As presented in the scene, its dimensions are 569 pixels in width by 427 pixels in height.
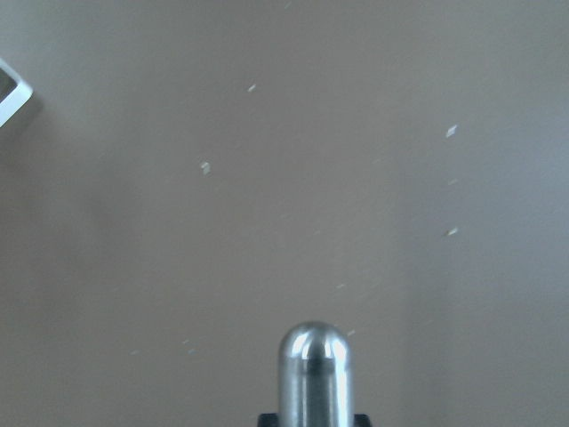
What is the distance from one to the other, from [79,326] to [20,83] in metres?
0.164

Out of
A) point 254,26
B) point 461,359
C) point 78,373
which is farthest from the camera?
point 254,26

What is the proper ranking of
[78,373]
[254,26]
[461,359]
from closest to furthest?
[78,373] < [461,359] < [254,26]

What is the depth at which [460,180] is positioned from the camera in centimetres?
29.4

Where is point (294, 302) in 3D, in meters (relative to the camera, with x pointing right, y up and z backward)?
(0.006, -0.057, -0.273)

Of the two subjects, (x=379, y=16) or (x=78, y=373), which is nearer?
(x=78, y=373)

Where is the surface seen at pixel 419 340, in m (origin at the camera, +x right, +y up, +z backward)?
(0.089, -0.083, -0.276)

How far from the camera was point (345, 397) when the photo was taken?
14.2 cm

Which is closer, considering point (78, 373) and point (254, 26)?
point (78, 373)

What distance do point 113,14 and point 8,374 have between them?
9.76 inches

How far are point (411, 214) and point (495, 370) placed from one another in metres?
0.118

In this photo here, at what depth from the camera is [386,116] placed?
0.974ft

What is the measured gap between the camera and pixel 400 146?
0.967 ft

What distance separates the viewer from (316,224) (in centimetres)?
28.2

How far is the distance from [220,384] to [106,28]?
0.838 feet

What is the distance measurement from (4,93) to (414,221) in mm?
292

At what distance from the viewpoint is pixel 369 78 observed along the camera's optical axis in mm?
300

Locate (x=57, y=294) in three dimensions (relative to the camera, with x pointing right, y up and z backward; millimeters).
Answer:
(-144, -50, -262)

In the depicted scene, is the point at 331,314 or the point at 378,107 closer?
the point at 331,314

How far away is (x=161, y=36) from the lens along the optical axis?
29.3 centimetres

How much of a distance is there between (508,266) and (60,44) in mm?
348

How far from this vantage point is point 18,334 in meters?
0.257

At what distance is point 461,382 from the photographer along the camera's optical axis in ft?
0.898
